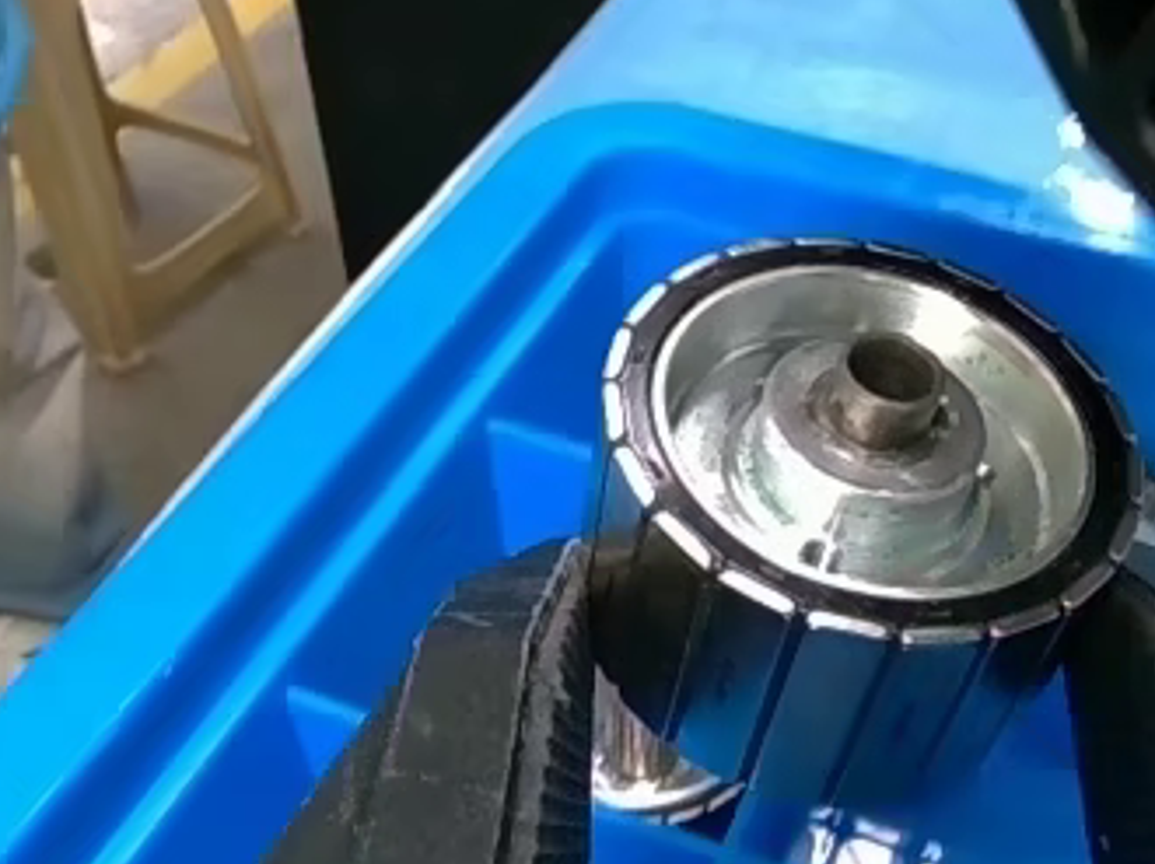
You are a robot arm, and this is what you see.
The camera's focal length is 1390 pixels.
Grasp planning: width of the flanged silver roller seen at (869,470) (cm)? Leave out the unit.
=> 3.3
